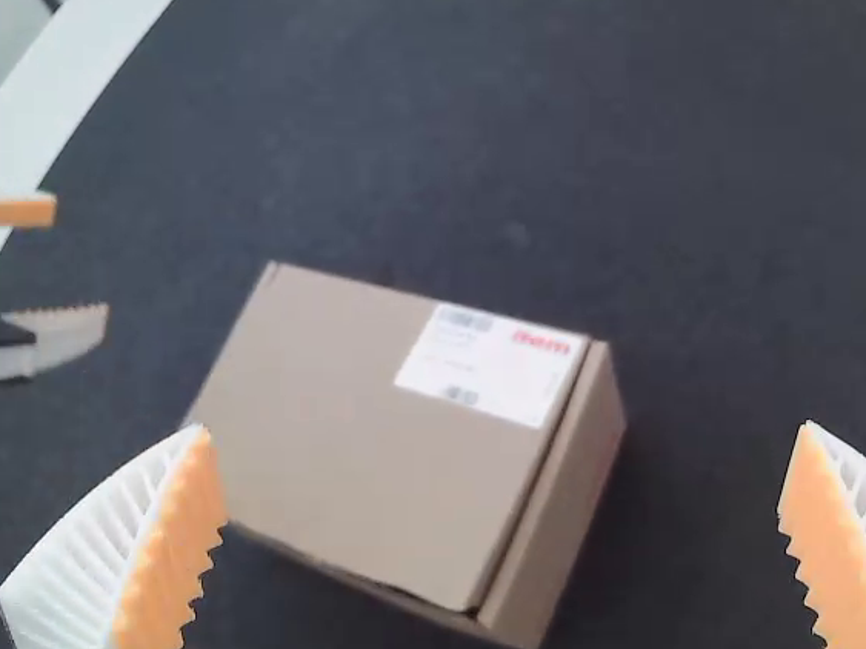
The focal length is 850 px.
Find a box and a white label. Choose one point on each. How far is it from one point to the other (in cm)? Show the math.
Box: pixel (376, 455), depth ≈ 34.0 cm
White label: pixel (489, 363), depth ≈ 35.2 cm
Offset in the image plane ≈ 6.0 cm
Depth offset = 35.2 - 34.0 = 1.2 cm
Total distance = sqrt(offset in the image plane^2 + depth offset^2) = sqrt(6.0^2 + 1.2^2) = 6.1 cm
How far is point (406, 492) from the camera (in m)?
0.328
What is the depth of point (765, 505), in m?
0.382
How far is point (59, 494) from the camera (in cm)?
48.7
